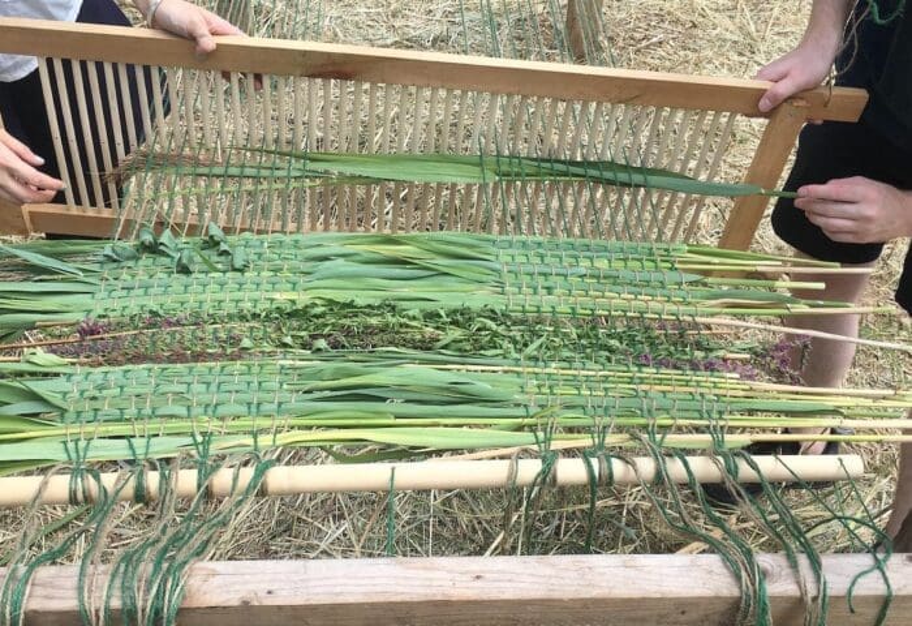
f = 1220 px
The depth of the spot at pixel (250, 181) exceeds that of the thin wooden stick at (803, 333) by 1.1 ft.
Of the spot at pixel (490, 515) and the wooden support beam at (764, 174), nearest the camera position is the wooden support beam at (764, 174).
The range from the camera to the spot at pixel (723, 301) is 5.1 ft.
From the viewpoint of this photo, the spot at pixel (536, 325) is 4.9 ft away.
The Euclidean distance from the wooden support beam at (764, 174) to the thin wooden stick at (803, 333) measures 1.2 ft.
